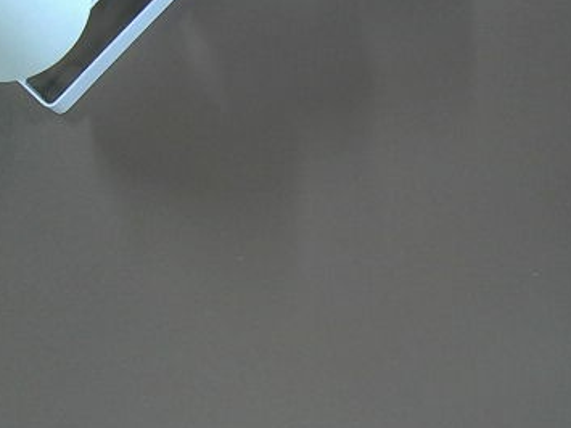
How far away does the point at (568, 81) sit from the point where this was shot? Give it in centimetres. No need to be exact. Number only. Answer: 39
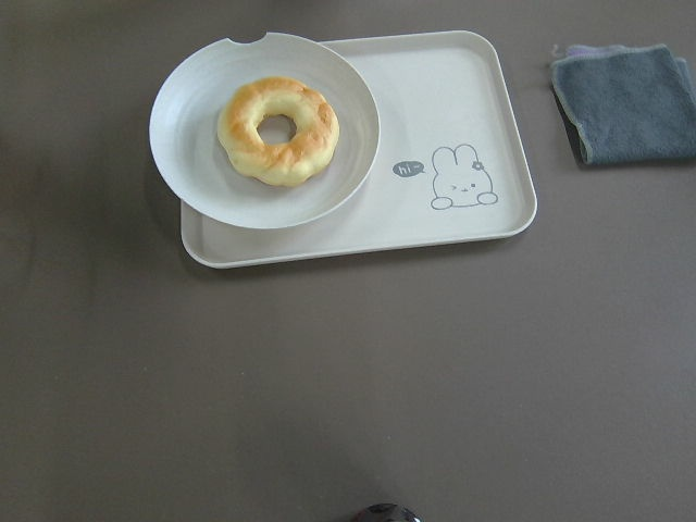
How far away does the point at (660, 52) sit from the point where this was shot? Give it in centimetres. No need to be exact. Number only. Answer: 50
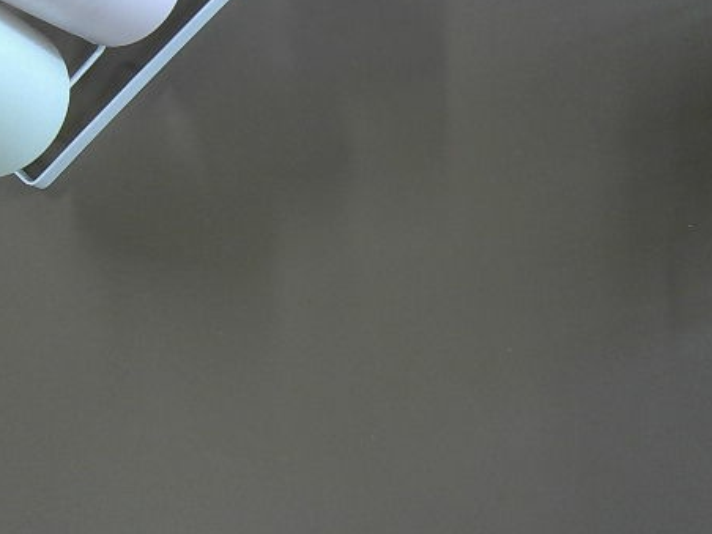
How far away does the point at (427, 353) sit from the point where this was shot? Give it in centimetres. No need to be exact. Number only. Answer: 39
